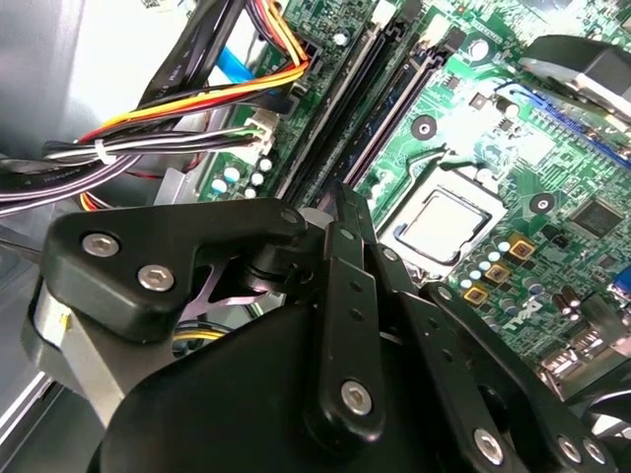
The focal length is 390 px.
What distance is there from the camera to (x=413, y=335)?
3.44 inches

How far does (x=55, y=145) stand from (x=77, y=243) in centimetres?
9.6

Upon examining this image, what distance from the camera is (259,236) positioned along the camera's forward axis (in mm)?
104

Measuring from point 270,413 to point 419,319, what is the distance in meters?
0.045

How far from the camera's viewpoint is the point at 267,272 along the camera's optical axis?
111 mm

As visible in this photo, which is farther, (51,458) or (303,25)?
(51,458)

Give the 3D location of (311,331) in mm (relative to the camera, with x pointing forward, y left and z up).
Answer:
(82, 1, -21)

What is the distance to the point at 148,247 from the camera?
7.8 centimetres

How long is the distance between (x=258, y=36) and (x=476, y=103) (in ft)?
0.337

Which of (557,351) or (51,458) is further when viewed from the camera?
(557,351)

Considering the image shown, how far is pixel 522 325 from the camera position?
9.52 inches

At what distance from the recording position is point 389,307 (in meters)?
0.104

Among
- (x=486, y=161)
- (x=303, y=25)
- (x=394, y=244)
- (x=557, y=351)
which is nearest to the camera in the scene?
(x=303, y=25)

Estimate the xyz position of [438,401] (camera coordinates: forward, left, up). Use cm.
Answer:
(7.1, -2.3, -3.1)

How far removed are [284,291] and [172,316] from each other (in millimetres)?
46

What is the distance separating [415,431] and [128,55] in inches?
8.21

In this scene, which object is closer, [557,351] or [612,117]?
[612,117]

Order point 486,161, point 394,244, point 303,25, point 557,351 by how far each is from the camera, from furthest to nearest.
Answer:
1. point 557,351
2. point 394,244
3. point 486,161
4. point 303,25

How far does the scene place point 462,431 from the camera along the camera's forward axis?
65mm

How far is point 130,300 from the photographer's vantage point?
0.066m

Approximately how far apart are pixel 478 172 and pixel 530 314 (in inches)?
4.18

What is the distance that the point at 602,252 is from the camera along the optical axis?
21.1 centimetres

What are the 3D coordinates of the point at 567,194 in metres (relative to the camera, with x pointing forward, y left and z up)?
(0.196, -0.129, 0.020)
